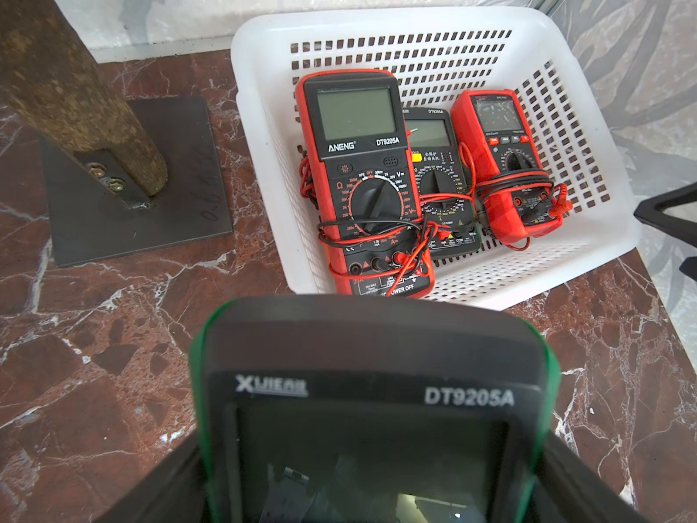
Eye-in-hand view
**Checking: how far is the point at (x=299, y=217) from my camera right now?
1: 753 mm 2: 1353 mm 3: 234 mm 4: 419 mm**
3

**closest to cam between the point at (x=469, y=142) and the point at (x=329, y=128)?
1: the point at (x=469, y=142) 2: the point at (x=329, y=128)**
2

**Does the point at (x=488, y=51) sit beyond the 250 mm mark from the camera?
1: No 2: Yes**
2

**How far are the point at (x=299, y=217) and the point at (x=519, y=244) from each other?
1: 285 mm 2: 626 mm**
1

